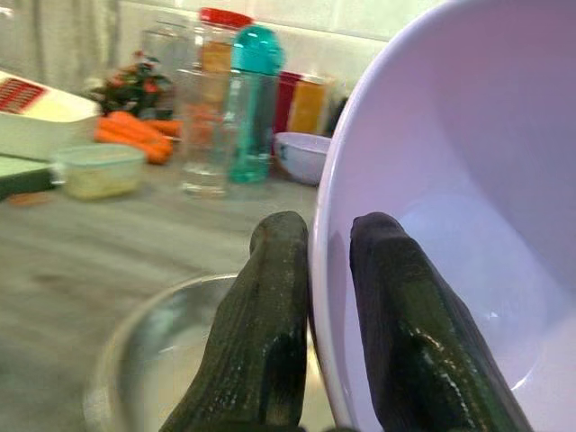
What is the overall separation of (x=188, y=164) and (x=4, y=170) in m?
0.191

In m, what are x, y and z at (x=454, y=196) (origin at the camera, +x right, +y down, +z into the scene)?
(0.058, -0.005, 0.126)

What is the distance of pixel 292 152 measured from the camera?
0.570 meters

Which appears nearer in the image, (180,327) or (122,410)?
(122,410)

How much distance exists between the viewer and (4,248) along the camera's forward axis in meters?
0.292

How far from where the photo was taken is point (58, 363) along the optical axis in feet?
0.654

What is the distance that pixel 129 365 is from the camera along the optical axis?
0.568ft

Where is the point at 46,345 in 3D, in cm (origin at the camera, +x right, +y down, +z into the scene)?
(-14.0, 7.8, 21.0)

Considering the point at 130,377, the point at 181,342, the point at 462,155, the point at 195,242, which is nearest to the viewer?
the point at 462,155

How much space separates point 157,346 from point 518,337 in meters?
0.169

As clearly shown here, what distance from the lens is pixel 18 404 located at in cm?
17.4

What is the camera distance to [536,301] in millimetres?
132

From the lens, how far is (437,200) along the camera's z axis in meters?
0.124

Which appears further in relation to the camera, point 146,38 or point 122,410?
point 146,38

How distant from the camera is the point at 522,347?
12.8 centimetres

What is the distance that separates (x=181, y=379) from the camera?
0.193 meters

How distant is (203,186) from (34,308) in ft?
0.853

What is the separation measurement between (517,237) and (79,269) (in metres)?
0.291

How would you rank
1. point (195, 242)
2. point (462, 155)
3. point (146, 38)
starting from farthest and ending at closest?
point (146, 38)
point (195, 242)
point (462, 155)

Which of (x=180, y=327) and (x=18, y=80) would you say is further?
(x=18, y=80)

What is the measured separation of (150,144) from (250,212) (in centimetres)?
23.4

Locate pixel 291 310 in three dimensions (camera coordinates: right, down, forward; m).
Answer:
(0.000, 0.017, 0.062)

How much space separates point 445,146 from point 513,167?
0.029 meters
